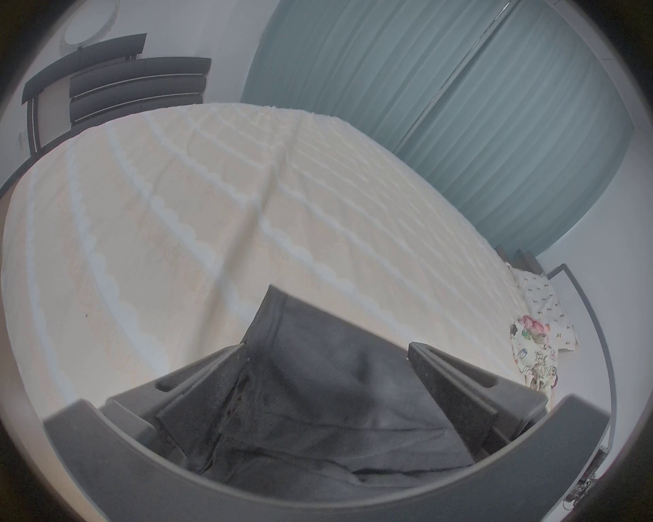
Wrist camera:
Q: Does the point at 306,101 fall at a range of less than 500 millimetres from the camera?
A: Nope.
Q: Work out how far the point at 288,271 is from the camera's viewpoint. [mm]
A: 157 millimetres.
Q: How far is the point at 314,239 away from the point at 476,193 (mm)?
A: 1579 millimetres.
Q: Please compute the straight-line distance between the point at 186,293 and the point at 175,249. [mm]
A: 41 millimetres.
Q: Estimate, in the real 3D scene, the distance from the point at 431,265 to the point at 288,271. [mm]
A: 267 millimetres.
